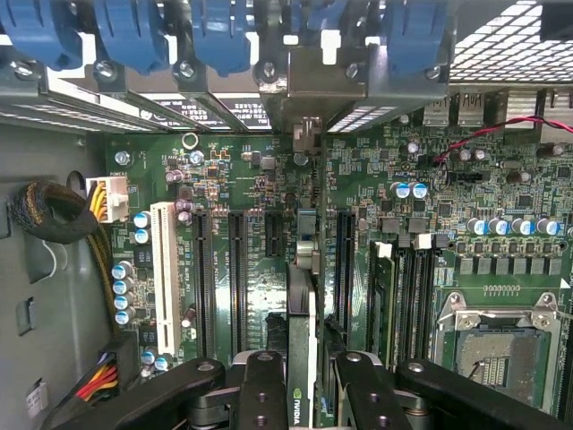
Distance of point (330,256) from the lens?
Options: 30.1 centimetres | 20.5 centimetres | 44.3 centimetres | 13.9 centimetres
20.5 centimetres
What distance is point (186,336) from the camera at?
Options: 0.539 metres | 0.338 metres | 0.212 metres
0.212 metres
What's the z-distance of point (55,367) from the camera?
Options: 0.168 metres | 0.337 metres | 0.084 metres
0.168 metres
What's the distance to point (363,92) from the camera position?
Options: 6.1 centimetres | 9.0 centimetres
9.0 centimetres
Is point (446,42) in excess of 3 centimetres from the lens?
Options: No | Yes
Yes
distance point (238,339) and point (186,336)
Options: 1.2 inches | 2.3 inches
1.2 inches
